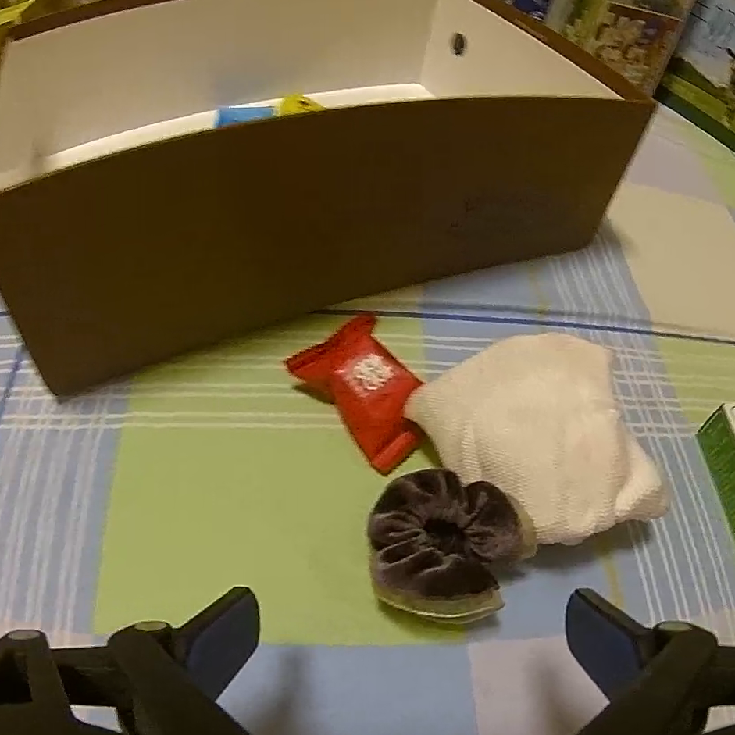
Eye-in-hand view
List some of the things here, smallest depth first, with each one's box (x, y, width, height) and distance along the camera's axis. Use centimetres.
- dark velvet scrunchie: [368, 469, 163, 146], 20.9 cm
- white cloth: [405, 333, 264, 211], 21.7 cm
- red snack packet: [285, 313, 137, 162], 25.2 cm

